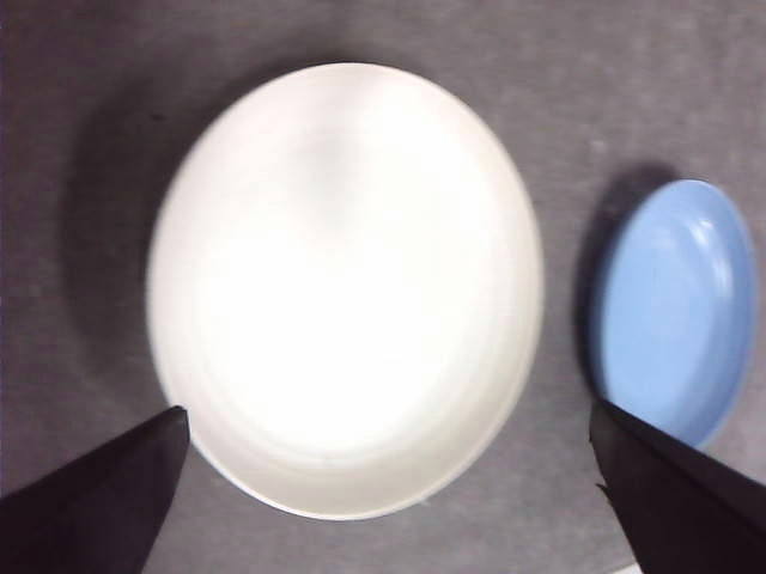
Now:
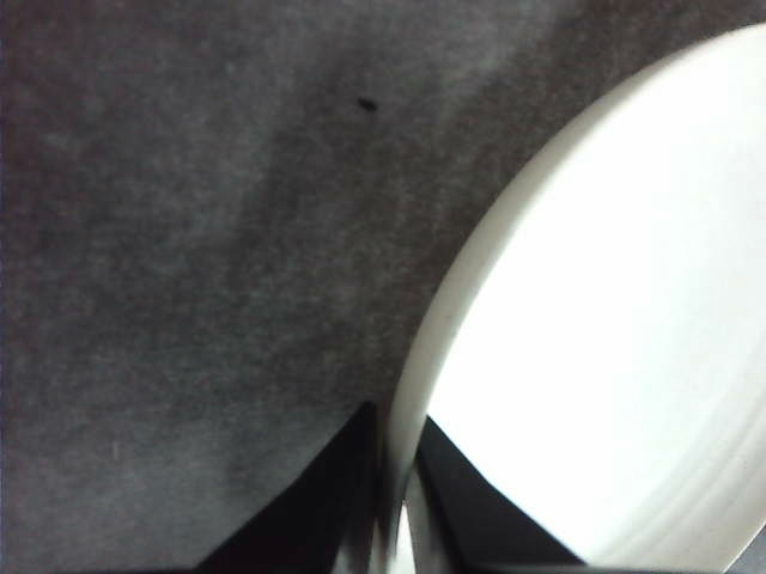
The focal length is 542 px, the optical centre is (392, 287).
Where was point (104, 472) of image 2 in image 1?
[25, 303]
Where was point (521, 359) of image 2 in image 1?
[282, 259]
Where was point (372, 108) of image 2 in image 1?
[161, 119]
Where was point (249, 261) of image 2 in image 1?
[102, 190]
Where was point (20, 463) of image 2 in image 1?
out of view
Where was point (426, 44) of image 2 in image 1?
[187, 90]
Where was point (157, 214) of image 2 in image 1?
[53, 163]
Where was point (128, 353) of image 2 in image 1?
[39, 233]
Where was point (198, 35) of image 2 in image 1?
[70, 85]
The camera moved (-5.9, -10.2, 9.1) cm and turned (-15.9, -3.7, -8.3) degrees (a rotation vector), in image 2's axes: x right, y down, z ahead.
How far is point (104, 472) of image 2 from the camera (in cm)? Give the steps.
Same point in image 1: (25, 303)
Lens distortion: small
Without the rotation = (25, 303) rotated by (15.9, 3.7, 8.3) degrees = (72, 101)
Parallax in y = 101 - 472 = -371 px
Pixels from centre = 101 - 287 = -186 px
Depth = (focal length * move down - pixels from centre * move ahead) / parallax = (542 * (-10.2) - (-186) * 9.1) / (-371) = (-5528.4 - (-1692.6)) / (-371) = -3835.8 / (-371) = 10.3 cm
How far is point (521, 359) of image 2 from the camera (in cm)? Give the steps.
Same point in image 1: (282, 259)
Lens distortion: small
Without the rotation = (282, 259) rotated by (15.9, 3.7, 8.3) degrees = (329, 89)
Parallax in y = 89 - 359 = -270 px
Pixels from centre = 89 - 287 = -198 px
Depth = (focal length * move down - pixels from centre * move ahead) / parallax = (542 * (-10.2) - (-198) * 9.1) / (-270) = (-5528.4 - (-1801.8)) / (-270) = -3726.6 / (-270) = 13.8 cm
